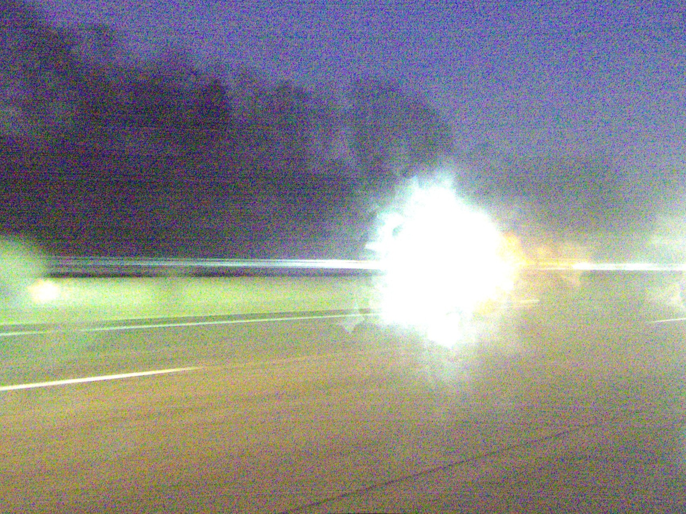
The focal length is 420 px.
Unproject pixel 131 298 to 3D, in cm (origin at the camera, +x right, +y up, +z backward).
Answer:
(-489, -93, -1014)

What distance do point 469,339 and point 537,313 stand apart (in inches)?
193

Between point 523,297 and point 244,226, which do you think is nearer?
point 523,297

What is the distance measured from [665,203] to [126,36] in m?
32.8

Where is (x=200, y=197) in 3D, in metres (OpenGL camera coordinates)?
(-12.58, 5.06, -38.40)

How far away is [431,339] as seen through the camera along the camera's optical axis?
7585 millimetres

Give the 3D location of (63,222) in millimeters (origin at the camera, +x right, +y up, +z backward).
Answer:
(-21634, 2613, -34330)

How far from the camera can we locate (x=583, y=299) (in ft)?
50.8

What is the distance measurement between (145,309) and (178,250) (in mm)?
26544

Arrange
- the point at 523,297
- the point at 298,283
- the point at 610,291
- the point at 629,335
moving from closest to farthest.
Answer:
the point at 629,335 < the point at 298,283 < the point at 523,297 < the point at 610,291

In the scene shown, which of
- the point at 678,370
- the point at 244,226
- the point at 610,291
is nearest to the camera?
the point at 678,370

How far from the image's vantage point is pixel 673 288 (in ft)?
69.4

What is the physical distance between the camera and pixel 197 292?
1078cm

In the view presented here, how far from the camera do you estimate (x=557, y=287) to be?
662 inches

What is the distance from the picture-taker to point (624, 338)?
786 centimetres

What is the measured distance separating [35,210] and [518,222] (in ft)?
126

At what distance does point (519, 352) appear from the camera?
6769 millimetres

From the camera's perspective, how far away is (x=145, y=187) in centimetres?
4275

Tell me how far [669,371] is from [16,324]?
1165 centimetres

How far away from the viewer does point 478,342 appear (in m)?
7.40

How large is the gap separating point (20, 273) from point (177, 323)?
11.4ft

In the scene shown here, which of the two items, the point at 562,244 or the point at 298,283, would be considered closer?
the point at 298,283
